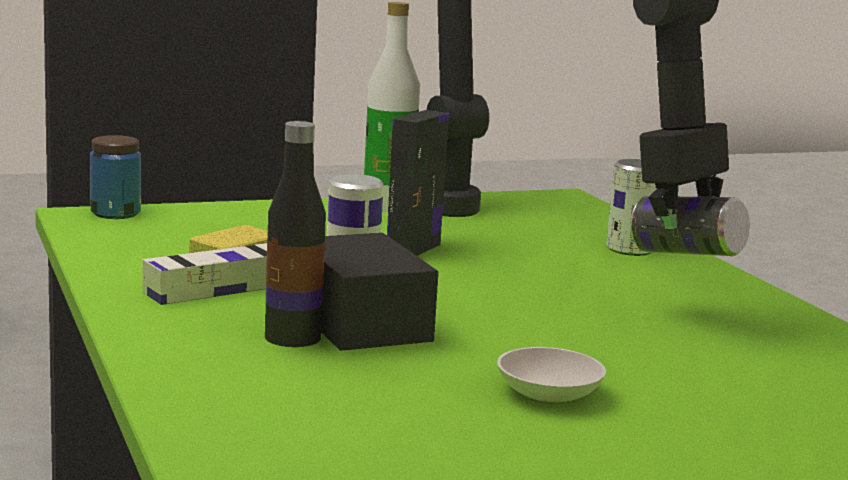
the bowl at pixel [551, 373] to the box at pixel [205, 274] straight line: 0.43 metres.
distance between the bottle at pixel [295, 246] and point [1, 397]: 2.40 metres.
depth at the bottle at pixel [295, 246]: 1.36 metres.
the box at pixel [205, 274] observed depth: 1.52 metres.
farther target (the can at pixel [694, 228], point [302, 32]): Point [302, 32].
